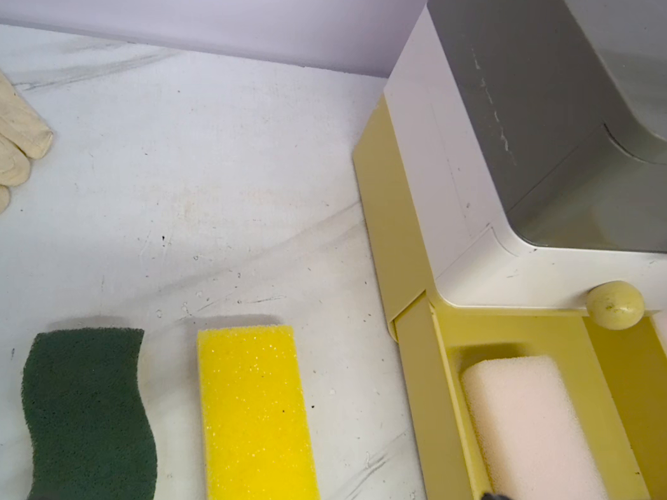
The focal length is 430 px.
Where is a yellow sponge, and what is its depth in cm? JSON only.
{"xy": [255, 418], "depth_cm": 28.0}
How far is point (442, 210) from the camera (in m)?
0.286
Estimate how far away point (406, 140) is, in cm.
33.1
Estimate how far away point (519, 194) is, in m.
0.225
